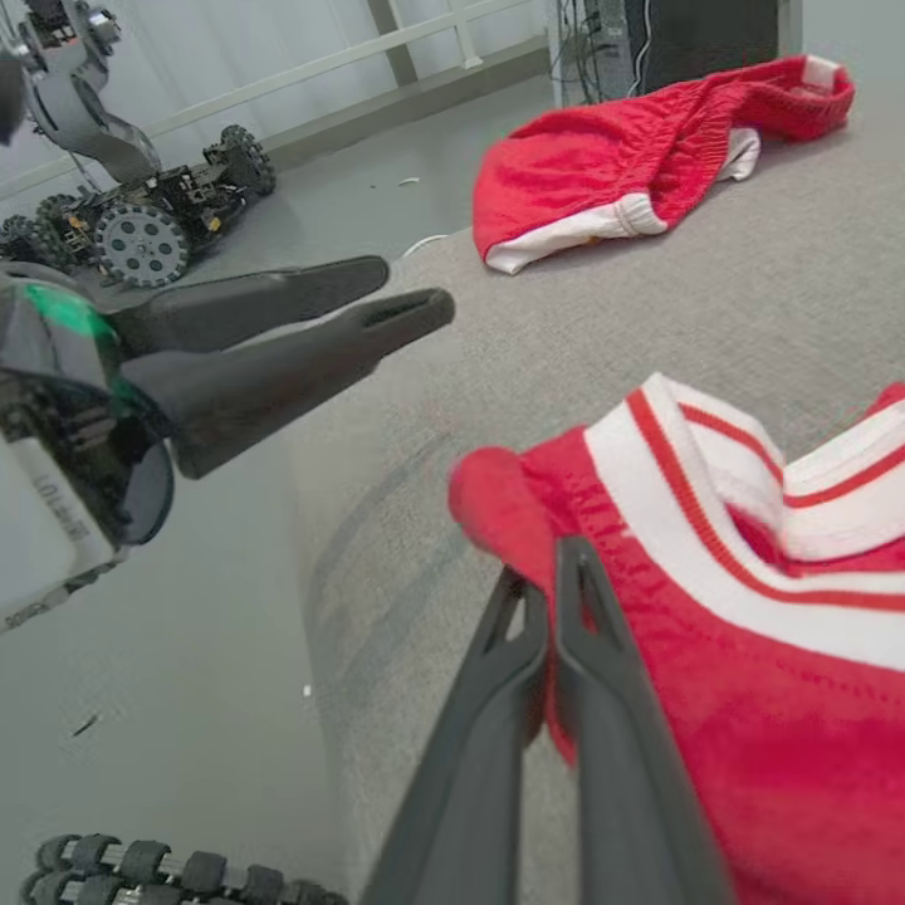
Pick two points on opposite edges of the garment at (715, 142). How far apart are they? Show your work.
Actual size ≈ 21.6 cm
Edge pixels: (474, 208), (849, 106)
Apparent size = √((849 − 474)² + (208 − 106)²) = 389 px
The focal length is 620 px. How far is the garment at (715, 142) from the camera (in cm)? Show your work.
Distance = focal length × actual size ÷ apparent size = 620 × 21.6 ÷ 389 = 34.4 cm
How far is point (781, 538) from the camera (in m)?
0.144
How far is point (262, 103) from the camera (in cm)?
199.8
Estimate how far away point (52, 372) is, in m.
0.120
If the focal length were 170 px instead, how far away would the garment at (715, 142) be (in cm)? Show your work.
Distance = focal length × actual size ÷ apparent size = 170 × 21.6 ÷ 389 = 9.4 cm
